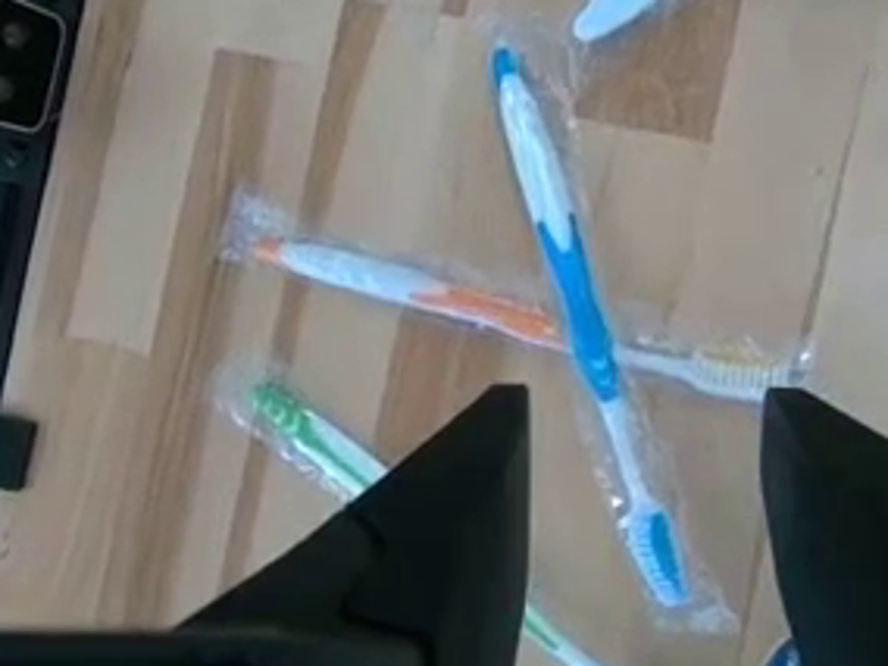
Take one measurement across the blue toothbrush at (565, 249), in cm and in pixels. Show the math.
True size ≈ 19.0 cm
Opposite edges: (505, 49), (672, 606)
Apparent size = √((672 − 505)² + (606 − 49)²) = 581 px
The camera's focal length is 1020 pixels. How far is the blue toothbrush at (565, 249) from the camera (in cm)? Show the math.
Depth = focal length × true size / apparent size = 1020 × 19.0 / 581 = 33.4 cm
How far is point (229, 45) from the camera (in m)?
0.36
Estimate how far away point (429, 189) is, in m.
0.35
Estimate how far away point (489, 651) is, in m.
0.08
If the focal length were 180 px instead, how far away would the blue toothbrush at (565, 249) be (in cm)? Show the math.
Depth = focal length × true size / apparent size = 180 × 19.0 / 581 = 5.9 cm
